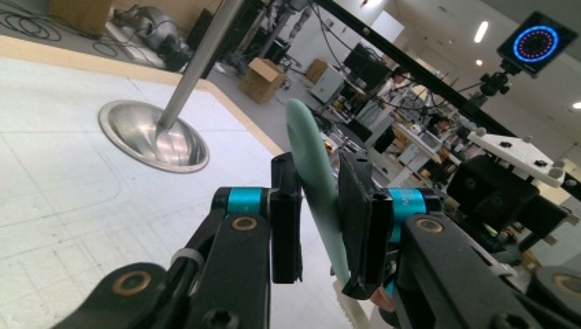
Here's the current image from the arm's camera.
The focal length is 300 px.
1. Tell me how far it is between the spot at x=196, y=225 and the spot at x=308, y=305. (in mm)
roughly 154 mm
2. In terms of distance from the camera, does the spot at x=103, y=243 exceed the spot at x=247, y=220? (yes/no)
Yes
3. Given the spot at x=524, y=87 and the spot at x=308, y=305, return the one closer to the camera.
The spot at x=308, y=305 is closer.
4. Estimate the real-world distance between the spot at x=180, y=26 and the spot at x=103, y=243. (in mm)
The distance is about 3084 mm.
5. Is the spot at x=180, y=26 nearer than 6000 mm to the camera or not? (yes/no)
Yes
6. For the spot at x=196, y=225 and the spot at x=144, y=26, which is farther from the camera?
The more distant is the spot at x=144, y=26.
